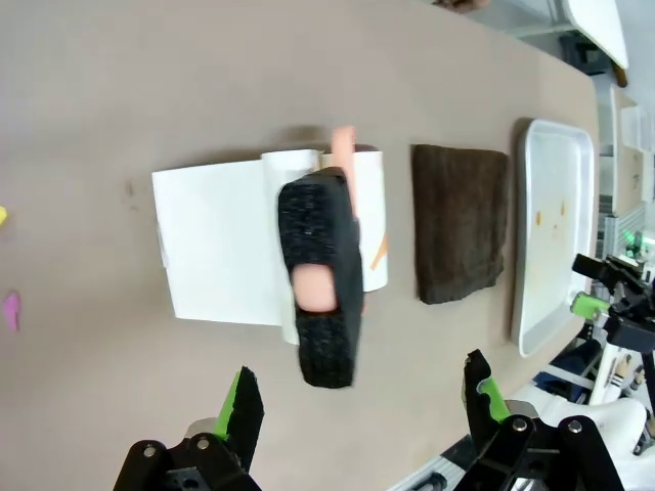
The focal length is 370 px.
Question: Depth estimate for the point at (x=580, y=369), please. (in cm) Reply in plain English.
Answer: The point at (x=580, y=369) has a depth from the camera of 189.9 cm.

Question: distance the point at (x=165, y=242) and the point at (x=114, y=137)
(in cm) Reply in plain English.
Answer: The distance from the point at (x=165, y=242) to the point at (x=114, y=137) is 7.9 cm.

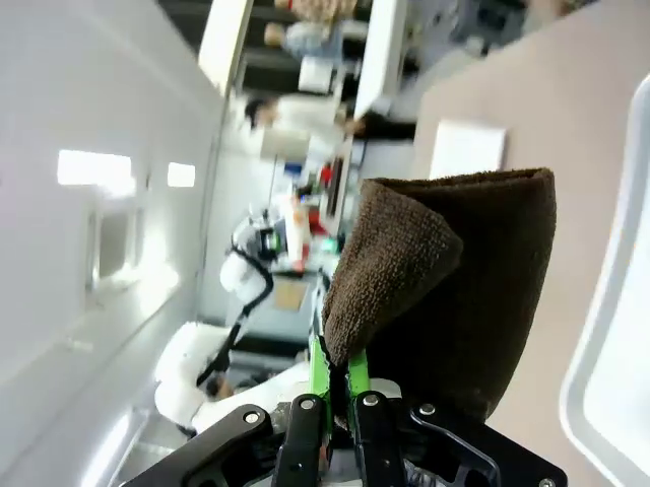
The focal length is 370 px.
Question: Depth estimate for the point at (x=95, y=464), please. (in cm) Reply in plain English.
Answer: The point at (x=95, y=464) has a depth from the camera of 235.5 cm.

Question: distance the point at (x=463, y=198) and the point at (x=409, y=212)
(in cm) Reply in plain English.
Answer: The distance from the point at (x=463, y=198) to the point at (x=409, y=212) is 2.2 cm.

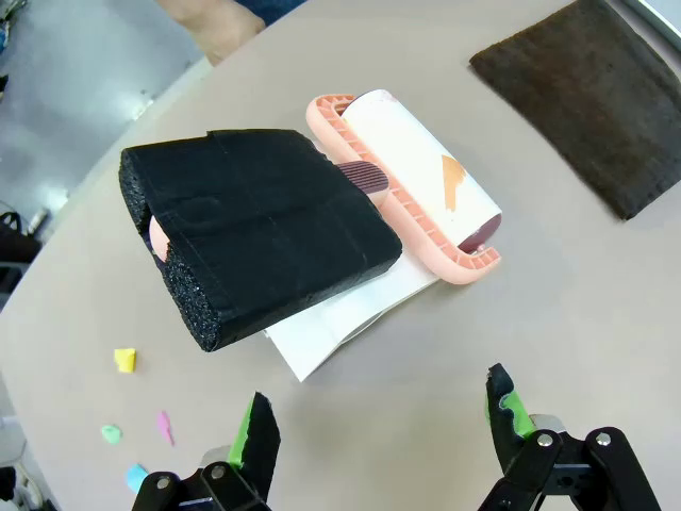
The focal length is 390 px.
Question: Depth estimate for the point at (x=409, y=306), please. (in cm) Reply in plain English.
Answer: The point at (x=409, y=306) has a depth from the camera of 23.8 cm.

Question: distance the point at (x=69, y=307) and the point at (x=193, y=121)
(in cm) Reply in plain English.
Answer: The distance from the point at (x=69, y=307) to the point at (x=193, y=121) is 17.4 cm.

